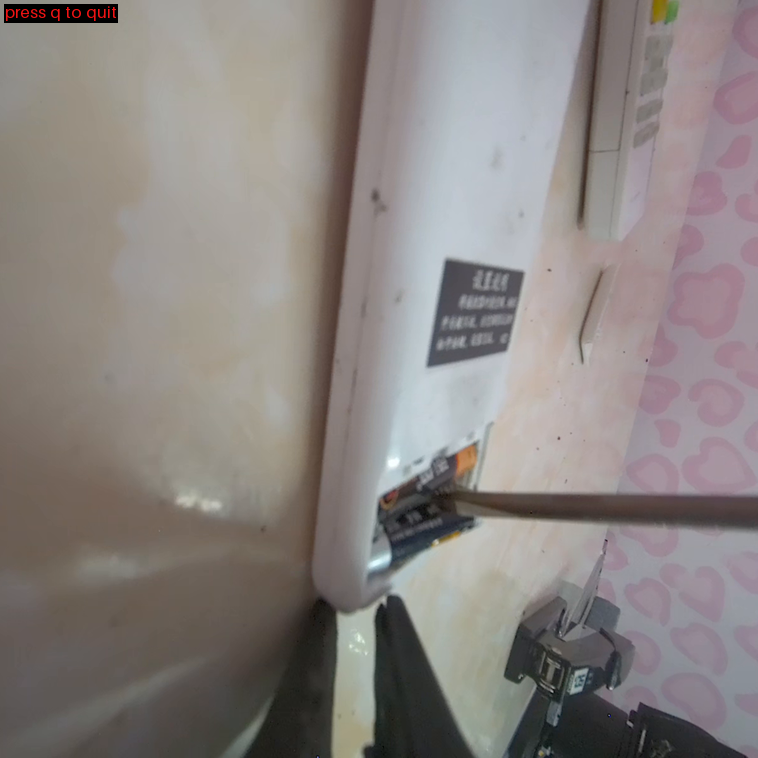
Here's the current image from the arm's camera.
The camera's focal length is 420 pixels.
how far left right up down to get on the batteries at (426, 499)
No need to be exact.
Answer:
About 2 centimetres right and 2 centimetres up.
